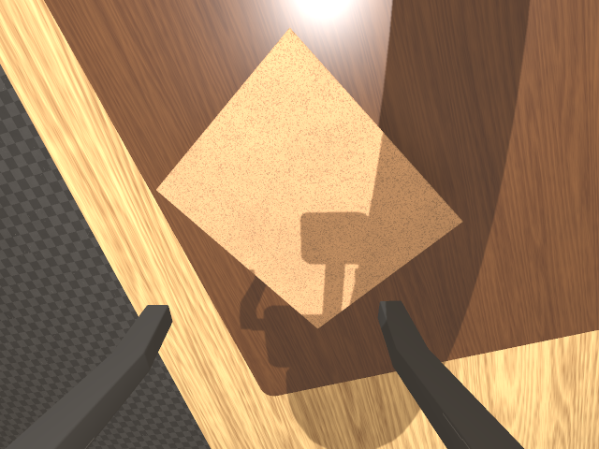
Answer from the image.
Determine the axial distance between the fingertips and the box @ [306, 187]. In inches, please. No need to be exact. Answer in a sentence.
The remaining forward travel before the fingers are even with the box @ [306, 187] is 6 inches.
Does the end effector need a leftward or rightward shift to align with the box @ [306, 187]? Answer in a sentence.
To reach the box @ [306, 187], the hand has to go right.
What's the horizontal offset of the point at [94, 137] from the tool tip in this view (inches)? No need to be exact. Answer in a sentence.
For the fingers to line up with the point at [94, 137], the hand should shift 8 inches to the left.
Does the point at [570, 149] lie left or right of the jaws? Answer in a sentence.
To center on the point at [570, 149], the arm must translate right.
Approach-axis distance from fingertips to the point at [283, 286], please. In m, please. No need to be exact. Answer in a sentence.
The remaining forward travel before the fingers are even with the point at [283, 286] is 0.15 metres.
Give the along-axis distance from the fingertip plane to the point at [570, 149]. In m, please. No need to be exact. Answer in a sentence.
Counting only the direction the gripper points, the point at [570, 149] is ahead of the jaw tips by 0.19 metres.
